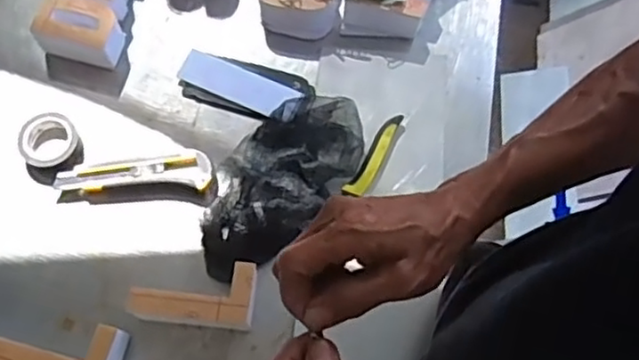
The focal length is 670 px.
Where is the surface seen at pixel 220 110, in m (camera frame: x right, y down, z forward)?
(-0.106, -0.074, 0.713)

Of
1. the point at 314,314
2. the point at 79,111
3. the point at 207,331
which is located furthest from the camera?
the point at 79,111

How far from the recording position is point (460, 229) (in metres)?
0.41

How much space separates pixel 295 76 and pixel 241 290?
0.819 feet

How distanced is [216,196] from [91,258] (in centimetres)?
13.7

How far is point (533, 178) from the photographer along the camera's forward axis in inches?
17.43

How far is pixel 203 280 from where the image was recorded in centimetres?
64.6

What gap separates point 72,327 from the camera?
2.069 ft

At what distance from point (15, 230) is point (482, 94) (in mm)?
505

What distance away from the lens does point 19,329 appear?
0.64m

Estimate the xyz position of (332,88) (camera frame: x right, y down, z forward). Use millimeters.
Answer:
(14, -99, 723)

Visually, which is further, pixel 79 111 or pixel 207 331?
pixel 79 111

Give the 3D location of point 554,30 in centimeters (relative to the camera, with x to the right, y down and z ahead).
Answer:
(57.8, -36.6, 164.0)

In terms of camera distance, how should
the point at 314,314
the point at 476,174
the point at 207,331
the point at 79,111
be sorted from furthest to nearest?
the point at 79,111 > the point at 207,331 > the point at 476,174 > the point at 314,314

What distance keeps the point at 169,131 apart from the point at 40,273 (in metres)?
0.19

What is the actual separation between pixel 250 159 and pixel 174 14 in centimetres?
22.4

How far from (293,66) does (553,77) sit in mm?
989

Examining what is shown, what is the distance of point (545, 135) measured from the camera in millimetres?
442

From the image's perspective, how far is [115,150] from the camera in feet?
2.24

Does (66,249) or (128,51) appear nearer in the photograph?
(66,249)

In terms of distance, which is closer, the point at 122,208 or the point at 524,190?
the point at 524,190

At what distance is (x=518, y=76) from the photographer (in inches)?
62.63

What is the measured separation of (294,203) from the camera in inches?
25.35
